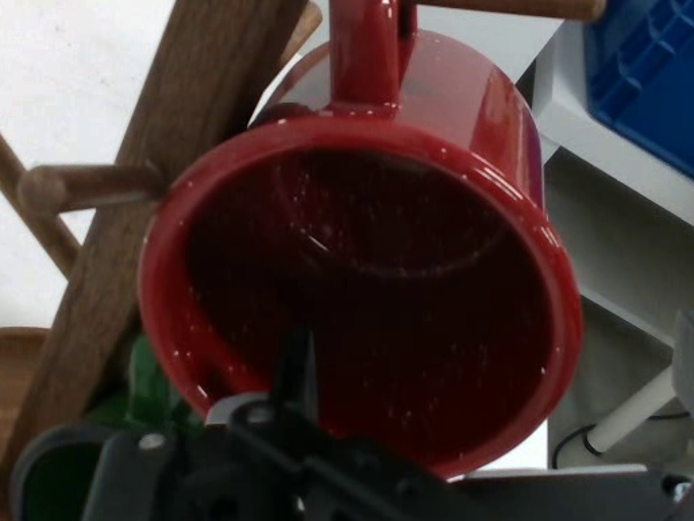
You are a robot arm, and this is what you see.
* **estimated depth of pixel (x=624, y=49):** 110.6 centimeters.
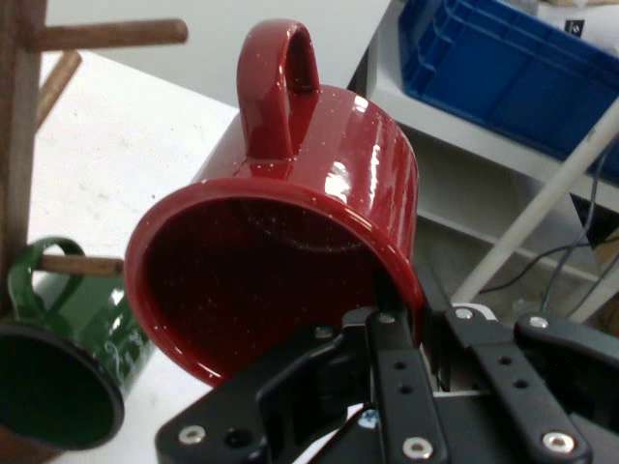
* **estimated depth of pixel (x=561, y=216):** 159.2 centimeters.
